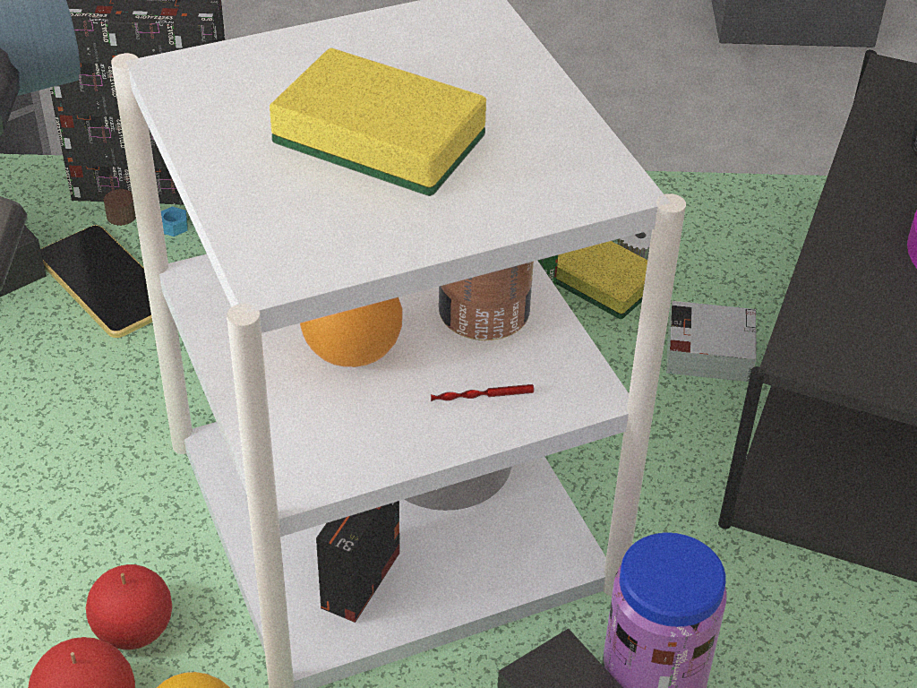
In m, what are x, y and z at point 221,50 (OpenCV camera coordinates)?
(-0.158, -0.196, 1.040)

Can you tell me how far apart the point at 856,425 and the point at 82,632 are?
651mm

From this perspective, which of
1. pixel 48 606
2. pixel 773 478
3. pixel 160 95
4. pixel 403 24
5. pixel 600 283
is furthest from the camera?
pixel 600 283

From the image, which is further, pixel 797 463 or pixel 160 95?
pixel 797 463

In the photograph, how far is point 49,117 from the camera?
2.698 meters

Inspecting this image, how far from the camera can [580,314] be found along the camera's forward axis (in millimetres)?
1418

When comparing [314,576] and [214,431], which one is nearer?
[314,576]

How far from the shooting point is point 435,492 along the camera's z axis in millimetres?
1212

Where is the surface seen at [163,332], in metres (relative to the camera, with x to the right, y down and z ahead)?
(-0.226, -0.009, 1.190)

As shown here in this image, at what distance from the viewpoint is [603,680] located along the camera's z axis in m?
1.065

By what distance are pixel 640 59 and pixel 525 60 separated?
6.166 feet

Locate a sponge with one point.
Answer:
[604,277]

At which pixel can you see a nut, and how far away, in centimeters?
[176, 219], 149.9 centimeters

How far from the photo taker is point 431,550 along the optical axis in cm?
119.8

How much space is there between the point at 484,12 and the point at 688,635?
0.446 metres

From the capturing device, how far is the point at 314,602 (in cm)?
116.0

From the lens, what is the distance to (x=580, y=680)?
1.064 m

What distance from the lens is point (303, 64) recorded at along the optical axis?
40.55 inches

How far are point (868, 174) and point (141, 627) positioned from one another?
2.257 ft
